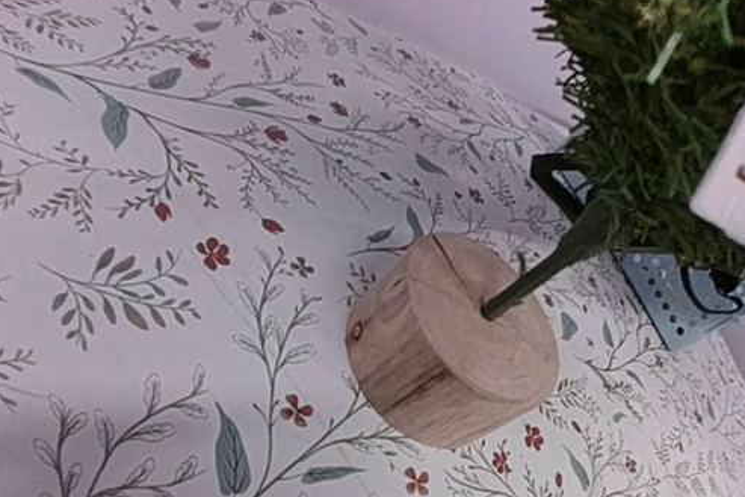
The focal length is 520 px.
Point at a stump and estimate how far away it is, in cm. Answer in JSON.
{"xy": [446, 373], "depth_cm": 20.0}
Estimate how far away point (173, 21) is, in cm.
27.0
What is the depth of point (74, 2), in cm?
22.0
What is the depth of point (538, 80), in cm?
65.4
